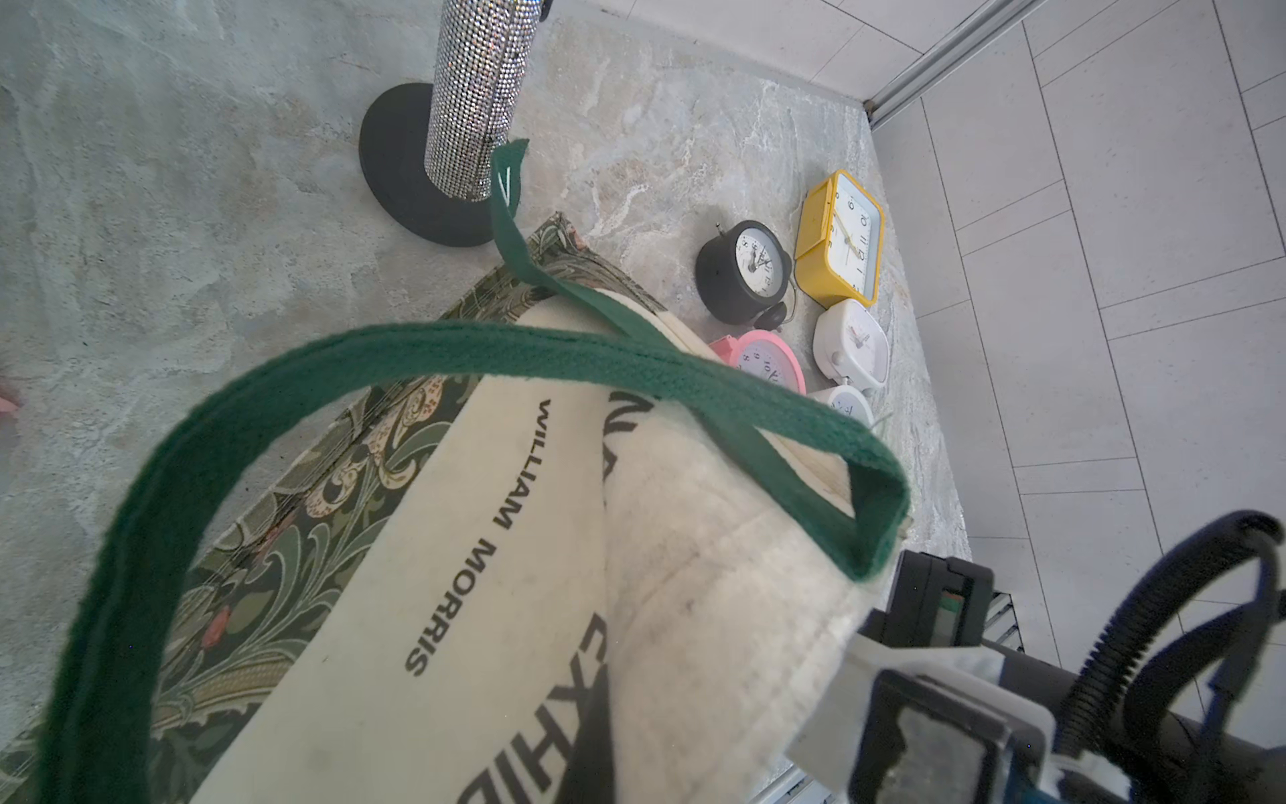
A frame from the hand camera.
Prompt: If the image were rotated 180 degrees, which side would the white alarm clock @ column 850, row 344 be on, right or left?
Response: Left

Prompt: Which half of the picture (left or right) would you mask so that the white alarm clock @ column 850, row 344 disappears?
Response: Right

